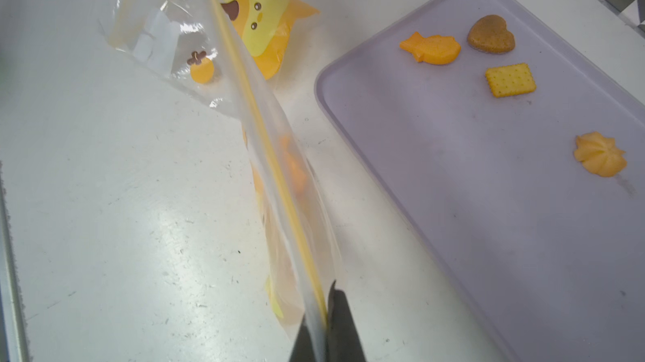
To keep a napkin apart from the tray at x=553, y=243, which side of the photo, right or left, should it be placed on? Left
Which side of the photo is the tray at x=553, y=243 on, right or left? Right
